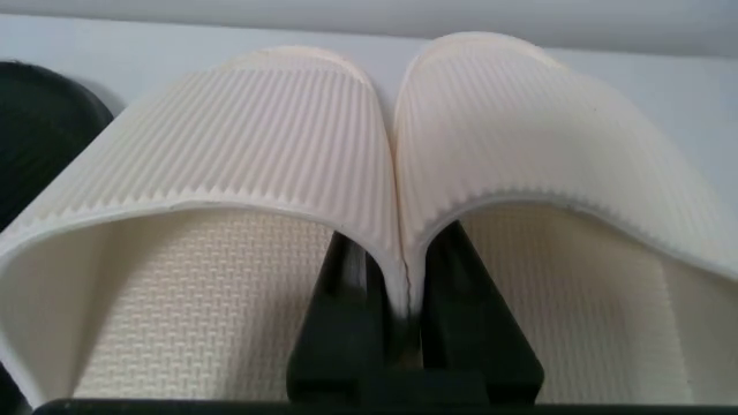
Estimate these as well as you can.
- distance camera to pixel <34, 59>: 22.3cm
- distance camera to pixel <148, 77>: 22.0cm
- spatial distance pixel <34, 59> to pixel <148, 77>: 7.1cm
